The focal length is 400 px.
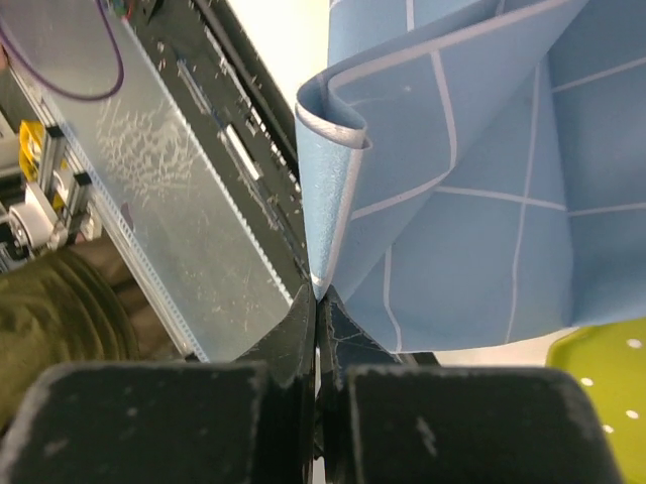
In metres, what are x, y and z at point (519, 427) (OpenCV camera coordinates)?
(0.016, 0.015, 0.031)

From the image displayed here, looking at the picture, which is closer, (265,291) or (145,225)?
(265,291)

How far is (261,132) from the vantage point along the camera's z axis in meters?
0.43

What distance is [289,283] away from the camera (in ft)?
1.63

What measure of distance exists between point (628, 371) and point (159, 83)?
566mm

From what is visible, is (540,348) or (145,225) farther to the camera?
(145,225)

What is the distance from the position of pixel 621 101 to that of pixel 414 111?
182 mm

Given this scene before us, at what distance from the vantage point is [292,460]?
0.06m

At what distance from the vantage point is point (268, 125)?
41.9cm

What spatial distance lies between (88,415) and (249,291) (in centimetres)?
54.6

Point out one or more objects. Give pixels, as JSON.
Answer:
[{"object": "cloth", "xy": [474, 202]}]

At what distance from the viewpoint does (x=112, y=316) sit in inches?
37.90

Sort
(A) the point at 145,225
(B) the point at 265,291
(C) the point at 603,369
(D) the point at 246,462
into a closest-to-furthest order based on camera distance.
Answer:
(D) the point at 246,462, (C) the point at 603,369, (B) the point at 265,291, (A) the point at 145,225

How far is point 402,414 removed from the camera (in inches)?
1.24

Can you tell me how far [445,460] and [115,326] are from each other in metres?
1.08

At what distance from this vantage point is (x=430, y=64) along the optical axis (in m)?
0.12

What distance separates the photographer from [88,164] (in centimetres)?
76.0

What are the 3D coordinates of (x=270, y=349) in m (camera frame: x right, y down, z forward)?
(-0.011, 0.023, 0.084)
